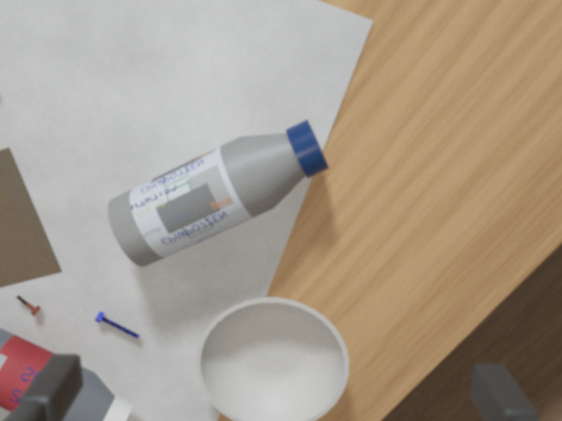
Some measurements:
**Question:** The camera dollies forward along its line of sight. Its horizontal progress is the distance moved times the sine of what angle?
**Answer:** 17°

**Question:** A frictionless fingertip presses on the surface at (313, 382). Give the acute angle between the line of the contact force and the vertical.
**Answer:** 45°

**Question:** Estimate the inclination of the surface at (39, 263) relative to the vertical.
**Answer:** 69°

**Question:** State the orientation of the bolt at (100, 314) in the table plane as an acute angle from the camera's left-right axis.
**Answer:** 30°

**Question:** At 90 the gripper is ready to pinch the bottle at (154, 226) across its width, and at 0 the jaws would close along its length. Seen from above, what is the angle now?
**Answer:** 26°

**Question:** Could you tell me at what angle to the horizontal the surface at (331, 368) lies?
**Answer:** 54°

